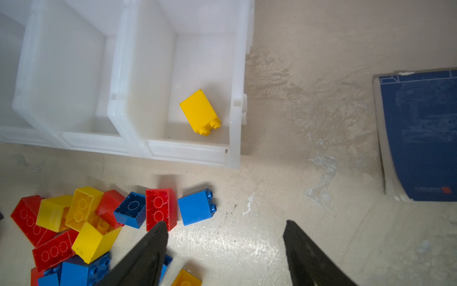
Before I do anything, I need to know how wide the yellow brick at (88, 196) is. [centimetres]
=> 3.6 centimetres.
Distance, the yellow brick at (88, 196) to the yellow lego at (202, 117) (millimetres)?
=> 193 millimetres.
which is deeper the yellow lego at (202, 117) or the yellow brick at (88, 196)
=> The yellow brick.
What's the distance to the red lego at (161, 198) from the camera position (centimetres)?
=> 20.4 centimetres.
